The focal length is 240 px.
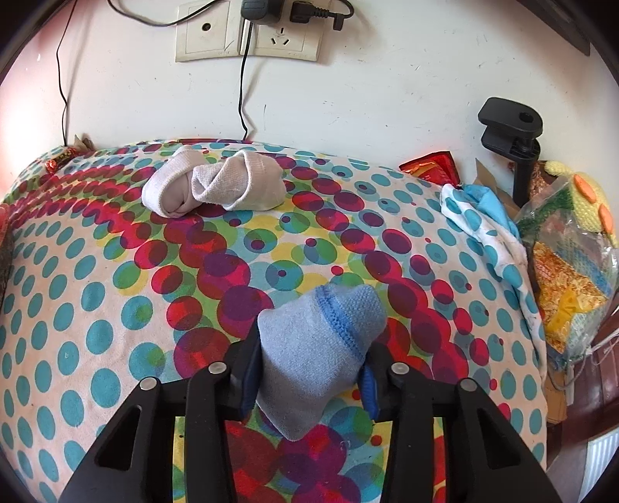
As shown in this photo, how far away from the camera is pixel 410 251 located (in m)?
0.186

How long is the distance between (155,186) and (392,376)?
180 millimetres

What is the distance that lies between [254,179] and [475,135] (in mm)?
289

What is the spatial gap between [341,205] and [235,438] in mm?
194

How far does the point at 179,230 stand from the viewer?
0.163 metres

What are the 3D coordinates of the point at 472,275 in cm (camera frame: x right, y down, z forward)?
(15.1, 1.1, 18.1)

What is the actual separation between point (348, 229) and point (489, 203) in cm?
20.2

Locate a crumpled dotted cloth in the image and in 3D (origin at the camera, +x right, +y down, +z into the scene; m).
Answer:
(483, 220), at (0.176, -0.042, 0.189)

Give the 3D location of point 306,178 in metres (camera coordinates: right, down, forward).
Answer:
(-0.001, -0.084, 0.228)

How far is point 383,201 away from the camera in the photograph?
0.225 metres

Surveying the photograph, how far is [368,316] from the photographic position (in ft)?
0.277

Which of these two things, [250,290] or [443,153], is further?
[443,153]

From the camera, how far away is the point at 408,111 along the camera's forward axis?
0.723 ft

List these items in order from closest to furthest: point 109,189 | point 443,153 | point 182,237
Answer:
1. point 182,237
2. point 109,189
3. point 443,153

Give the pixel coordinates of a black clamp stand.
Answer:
(514, 131)

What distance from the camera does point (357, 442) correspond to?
9.4cm

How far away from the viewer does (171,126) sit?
0.242 m

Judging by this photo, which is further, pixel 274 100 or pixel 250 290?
pixel 274 100

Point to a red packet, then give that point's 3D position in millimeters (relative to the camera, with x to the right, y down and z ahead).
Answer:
[430, 166], at (156, -124, 258)

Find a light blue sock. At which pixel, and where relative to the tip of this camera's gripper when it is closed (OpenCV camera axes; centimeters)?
(317, 348), offset (0.2, -0.6, -4.8)

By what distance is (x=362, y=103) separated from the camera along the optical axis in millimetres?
222
